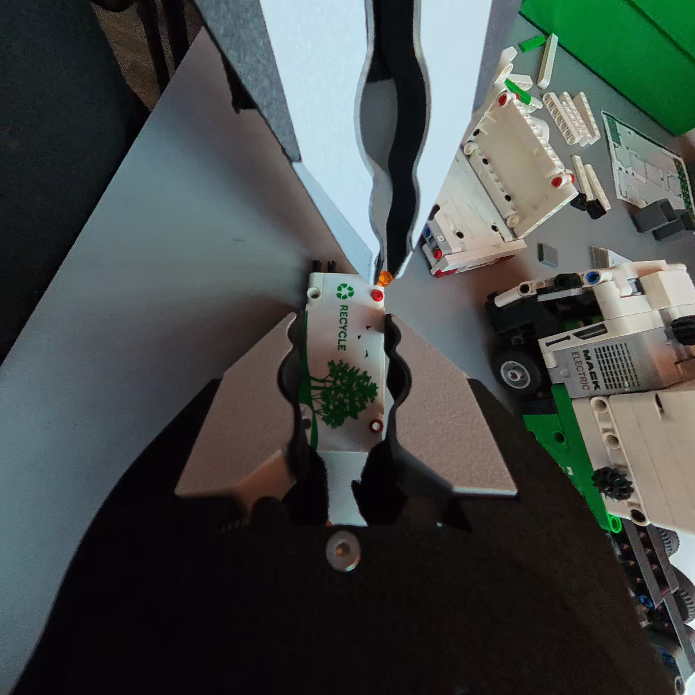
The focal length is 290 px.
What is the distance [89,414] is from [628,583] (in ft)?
0.897

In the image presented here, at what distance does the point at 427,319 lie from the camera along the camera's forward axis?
18.2 cm

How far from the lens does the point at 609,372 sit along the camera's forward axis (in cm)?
13.2

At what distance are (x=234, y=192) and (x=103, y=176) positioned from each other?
5.7 cm

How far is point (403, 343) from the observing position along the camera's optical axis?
110mm

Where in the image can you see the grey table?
[157, 240]

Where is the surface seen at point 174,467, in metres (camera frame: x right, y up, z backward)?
(-0.040, -0.028, -0.067)

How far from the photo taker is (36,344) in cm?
11.6

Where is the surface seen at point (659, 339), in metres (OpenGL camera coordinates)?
(0.137, 0.003, -0.128)

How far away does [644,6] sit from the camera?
27.8cm

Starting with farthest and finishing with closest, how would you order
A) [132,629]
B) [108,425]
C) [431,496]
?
[108,425] > [431,496] > [132,629]

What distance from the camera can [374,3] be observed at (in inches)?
3.36

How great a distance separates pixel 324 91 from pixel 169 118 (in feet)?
0.415

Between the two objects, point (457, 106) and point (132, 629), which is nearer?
point (132, 629)

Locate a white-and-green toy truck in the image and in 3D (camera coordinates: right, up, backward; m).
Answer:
(604, 395), at (0.118, -0.022, -0.134)

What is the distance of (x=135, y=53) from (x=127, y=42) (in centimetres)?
4.2

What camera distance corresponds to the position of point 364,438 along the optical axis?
0.133m

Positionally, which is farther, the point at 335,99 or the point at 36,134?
the point at 36,134

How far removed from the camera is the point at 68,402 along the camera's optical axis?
0.115 meters

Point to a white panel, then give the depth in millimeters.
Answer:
(345, 361), 141 millimeters
